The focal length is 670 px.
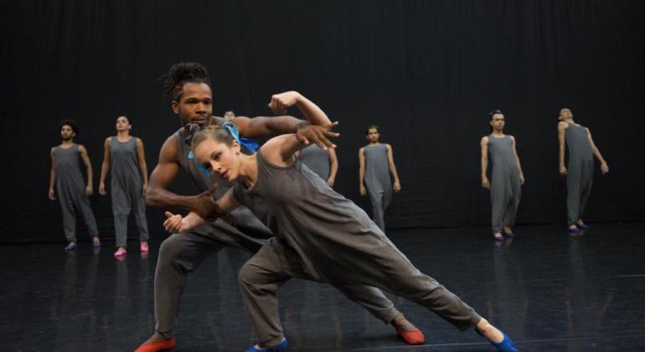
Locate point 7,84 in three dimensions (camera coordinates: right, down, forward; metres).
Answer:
(-3.98, -1.16, 8.51)

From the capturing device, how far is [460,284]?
4.36 m

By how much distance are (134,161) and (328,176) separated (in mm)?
2086

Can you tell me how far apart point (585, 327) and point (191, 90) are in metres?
2.05

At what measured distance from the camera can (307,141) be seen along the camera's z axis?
2334mm

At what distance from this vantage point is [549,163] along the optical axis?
8523mm

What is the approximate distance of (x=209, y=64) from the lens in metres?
8.50

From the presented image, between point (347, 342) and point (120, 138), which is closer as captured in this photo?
point (347, 342)

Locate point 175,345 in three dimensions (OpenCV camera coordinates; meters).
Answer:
(-0.68, 0.78, 3.12)

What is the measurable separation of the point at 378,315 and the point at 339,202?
66cm

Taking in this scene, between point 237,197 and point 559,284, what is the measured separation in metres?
2.37

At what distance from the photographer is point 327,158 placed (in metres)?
6.93

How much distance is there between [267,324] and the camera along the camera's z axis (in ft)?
9.12

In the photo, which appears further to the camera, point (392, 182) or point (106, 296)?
point (392, 182)

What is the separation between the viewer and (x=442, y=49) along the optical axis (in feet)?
28.0

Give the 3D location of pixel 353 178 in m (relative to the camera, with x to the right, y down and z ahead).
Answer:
(0.40, 0.03, 8.56)

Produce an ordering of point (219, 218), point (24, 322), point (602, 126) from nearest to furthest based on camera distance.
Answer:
1. point (219, 218)
2. point (24, 322)
3. point (602, 126)

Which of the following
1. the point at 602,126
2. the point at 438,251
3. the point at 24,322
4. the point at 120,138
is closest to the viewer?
the point at 24,322

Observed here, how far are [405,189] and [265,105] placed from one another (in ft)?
6.83

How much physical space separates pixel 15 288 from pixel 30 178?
155 inches

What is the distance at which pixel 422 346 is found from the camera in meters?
2.88

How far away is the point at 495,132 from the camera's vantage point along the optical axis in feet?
24.3

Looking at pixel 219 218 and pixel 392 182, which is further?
pixel 392 182
